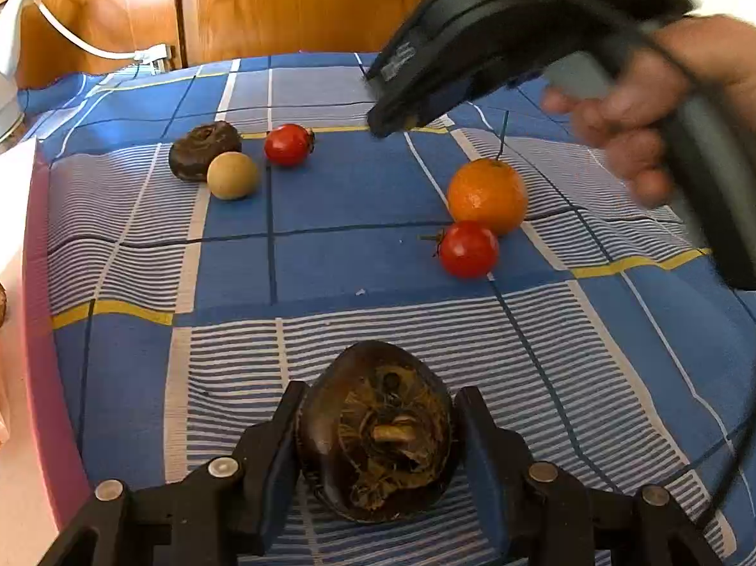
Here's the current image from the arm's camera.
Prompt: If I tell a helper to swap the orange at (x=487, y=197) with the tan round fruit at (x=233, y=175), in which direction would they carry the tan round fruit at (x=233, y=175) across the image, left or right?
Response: right

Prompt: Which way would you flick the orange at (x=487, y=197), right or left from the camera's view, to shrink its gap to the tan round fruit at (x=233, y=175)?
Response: left

